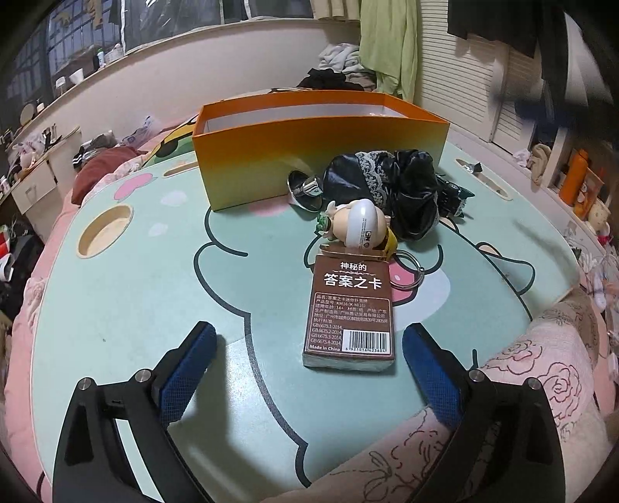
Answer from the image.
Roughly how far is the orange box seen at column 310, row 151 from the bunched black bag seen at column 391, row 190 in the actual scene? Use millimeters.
74 mm
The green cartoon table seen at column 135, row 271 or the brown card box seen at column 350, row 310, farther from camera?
the green cartoon table
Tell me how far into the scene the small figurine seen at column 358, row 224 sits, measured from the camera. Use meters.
0.128 m
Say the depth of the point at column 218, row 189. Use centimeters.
16.7 cm
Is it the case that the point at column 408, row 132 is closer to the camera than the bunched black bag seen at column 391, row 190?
no
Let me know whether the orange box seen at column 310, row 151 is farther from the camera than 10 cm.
yes
